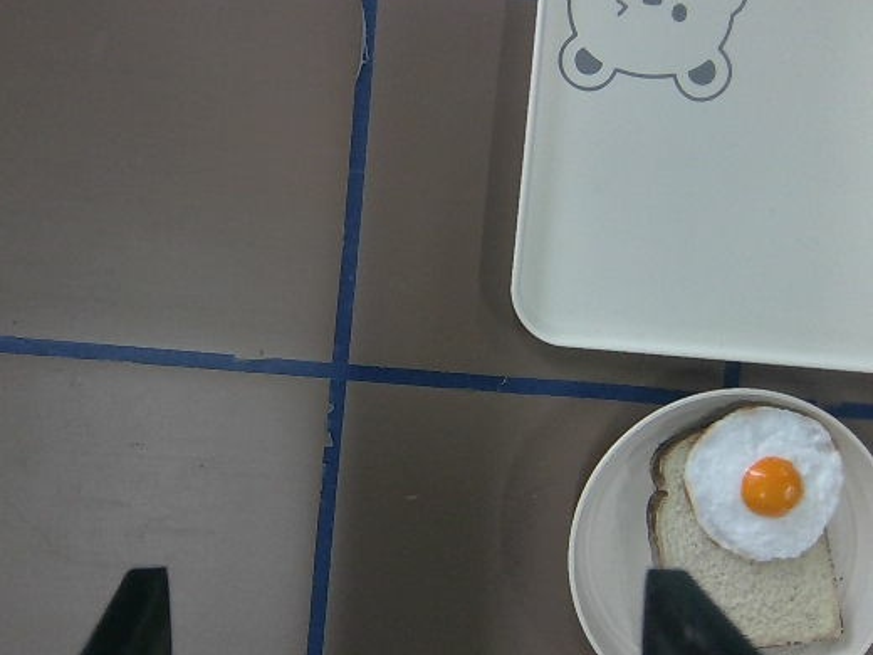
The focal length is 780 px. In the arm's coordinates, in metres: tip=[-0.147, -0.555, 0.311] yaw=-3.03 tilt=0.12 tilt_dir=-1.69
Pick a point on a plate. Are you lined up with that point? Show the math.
Plate: at (610, 553)
Going straight down, the gripper lands at: (351, 405)
Gap right in the picture ~ 0.156 m
Gap up in the picture ~ -0.093 m
Picture right, in the arm's axes = (cos(yaw), sin(yaw)) = (cos(-3.03), sin(-3.03)) = (-0.994, -0.111)
Picture up, in the arm's axes = (-sin(yaw), cos(yaw)) = (0.111, -0.994)
Move = gap right * picture right + gap up * picture up = 0.156 * (-0.994, -0.111) + (-0.093) * (0.111, -0.994) = (-0.165, 0.075) m
Goal = tip + move = (-0.147, -0.555) + (-0.165, 0.075) = (-0.312, -0.480) m
Length of the move = sqrt((-0.165)**2 + 0.075**2) = 0.181 m
Lined up (within 0.02 m)? 0.181 >= 0.02, so no
